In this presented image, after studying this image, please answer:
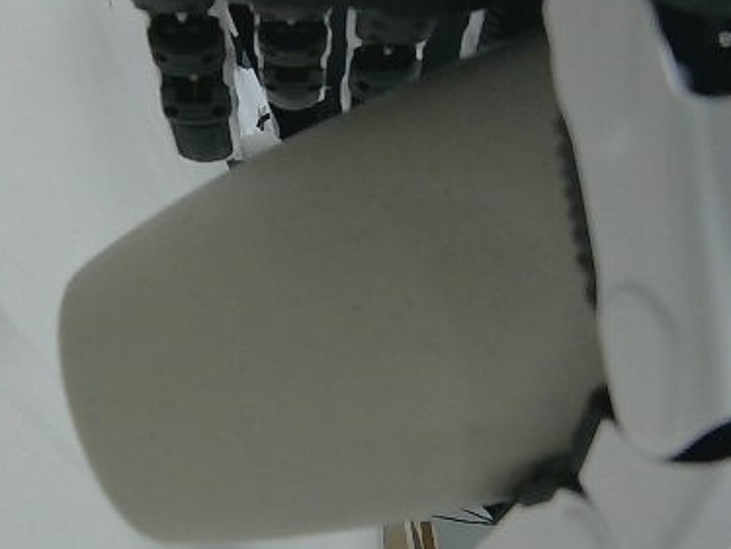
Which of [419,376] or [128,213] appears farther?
[128,213]

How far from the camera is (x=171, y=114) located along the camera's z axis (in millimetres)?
176

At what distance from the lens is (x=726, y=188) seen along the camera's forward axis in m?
0.076

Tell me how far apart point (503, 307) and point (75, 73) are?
0.422 meters

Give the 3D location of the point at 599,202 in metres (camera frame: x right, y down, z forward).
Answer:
(0.021, -0.007, 0.083)

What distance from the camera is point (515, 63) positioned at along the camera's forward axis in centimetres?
11.4

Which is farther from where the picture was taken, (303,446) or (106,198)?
(106,198)

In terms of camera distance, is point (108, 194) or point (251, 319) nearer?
point (251, 319)

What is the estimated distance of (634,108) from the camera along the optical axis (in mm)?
77

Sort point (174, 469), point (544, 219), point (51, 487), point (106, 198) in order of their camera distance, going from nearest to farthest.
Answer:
1. point (544, 219)
2. point (174, 469)
3. point (51, 487)
4. point (106, 198)

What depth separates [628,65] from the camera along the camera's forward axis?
76 millimetres

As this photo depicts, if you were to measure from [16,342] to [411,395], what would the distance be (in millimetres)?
286

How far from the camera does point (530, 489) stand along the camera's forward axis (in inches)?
4.54

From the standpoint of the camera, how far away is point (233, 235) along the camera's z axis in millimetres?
121

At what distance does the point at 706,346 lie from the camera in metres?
0.080

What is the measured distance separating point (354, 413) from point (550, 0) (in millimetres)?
58

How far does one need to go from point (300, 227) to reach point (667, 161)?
5.2 centimetres

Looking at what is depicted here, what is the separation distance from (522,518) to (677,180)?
51 mm

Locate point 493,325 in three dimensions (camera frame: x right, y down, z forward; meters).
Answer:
(0.015, 0.006, 0.109)

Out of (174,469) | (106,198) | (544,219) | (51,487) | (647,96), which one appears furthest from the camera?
(106,198)

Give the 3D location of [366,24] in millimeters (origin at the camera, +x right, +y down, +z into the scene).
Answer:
(0, -39, 141)

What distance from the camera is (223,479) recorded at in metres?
0.127
